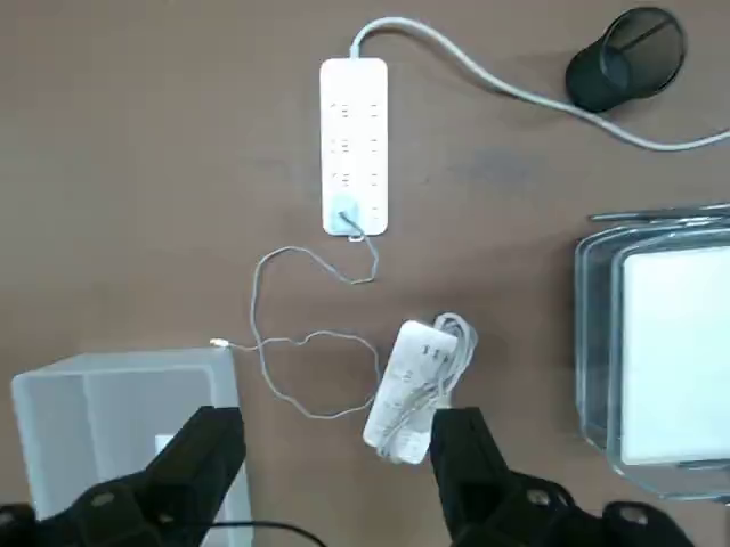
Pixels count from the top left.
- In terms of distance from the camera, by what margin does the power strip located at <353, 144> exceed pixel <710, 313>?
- Approximately 116 mm
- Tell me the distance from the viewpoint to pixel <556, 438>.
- Approximately 623 mm
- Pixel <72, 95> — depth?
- Approximately 554 mm
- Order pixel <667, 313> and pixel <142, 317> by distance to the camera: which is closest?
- Pixel <667, 313>
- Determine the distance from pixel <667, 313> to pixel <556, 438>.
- Approximately 279 mm
